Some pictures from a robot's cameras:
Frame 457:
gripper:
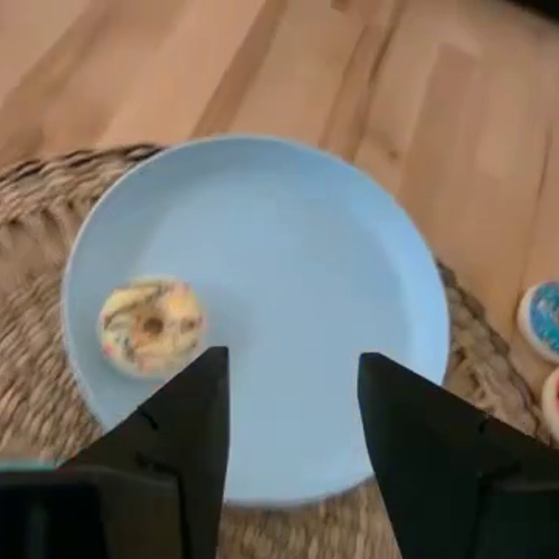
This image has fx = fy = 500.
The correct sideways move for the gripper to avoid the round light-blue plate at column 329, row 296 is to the left.
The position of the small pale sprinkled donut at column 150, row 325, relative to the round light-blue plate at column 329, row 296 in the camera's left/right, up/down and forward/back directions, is 8.8 cm left, 1.2 cm down and 4.3 cm back.
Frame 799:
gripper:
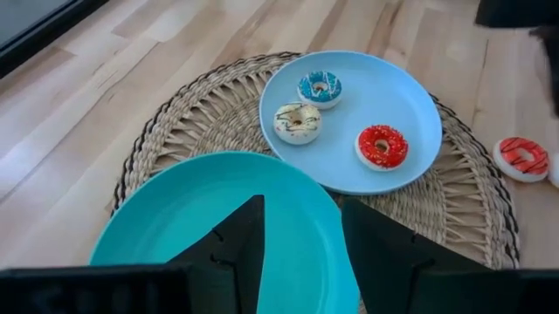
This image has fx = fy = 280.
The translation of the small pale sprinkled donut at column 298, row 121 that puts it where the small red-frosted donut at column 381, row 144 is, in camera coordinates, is 8.4 cm right, 2.4 cm down and 1.0 cm back.
